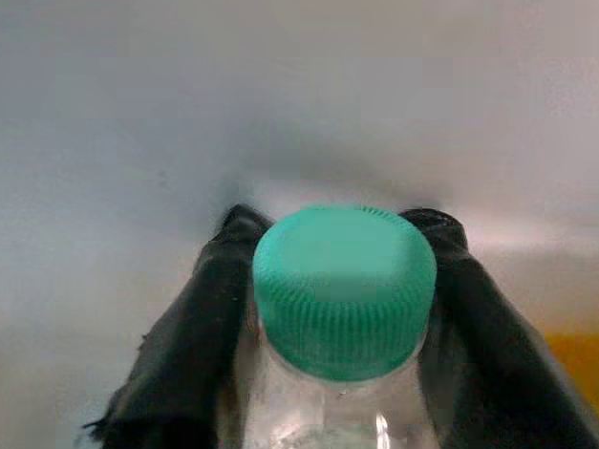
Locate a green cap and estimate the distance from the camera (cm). (342, 284), 6.4 cm
